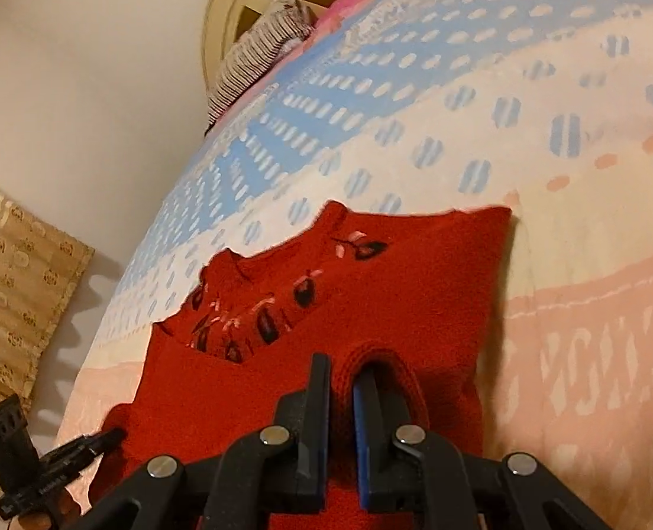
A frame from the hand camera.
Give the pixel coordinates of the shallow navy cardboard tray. can't see any shallow navy cardboard tray
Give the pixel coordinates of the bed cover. [627, 158]
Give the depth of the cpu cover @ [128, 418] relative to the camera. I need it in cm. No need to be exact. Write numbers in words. not found
